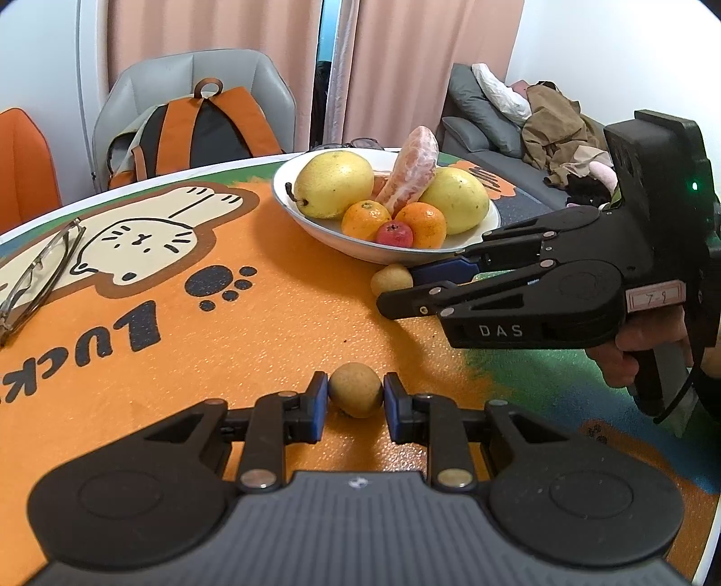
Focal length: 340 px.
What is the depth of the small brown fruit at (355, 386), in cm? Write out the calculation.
True span ≈ 2.6 cm
Edge pixels: (355, 362), (355, 418)
Apparent span = 418 − 362 = 56 px
Depth = focal length × true span / apparent span = 340 × 2.6 / 56 = 15.8 cm
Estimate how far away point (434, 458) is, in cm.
6.7
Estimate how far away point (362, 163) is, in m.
0.27
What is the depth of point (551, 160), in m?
1.65
